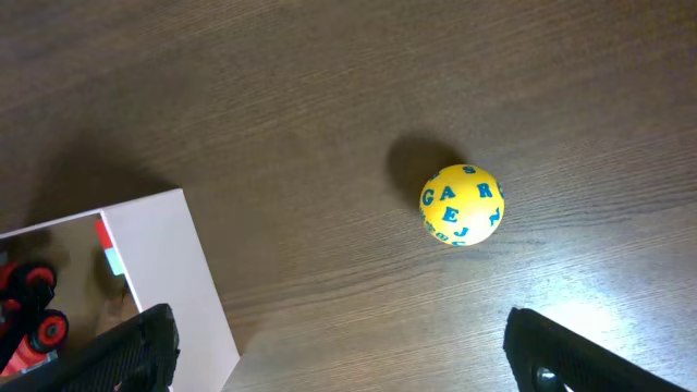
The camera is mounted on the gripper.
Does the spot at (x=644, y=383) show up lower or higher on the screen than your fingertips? Lower
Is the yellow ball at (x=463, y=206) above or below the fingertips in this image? Above
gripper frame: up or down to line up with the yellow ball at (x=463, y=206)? Down
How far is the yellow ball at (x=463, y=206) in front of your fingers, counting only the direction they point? 163 mm
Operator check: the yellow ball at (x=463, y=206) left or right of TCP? Right
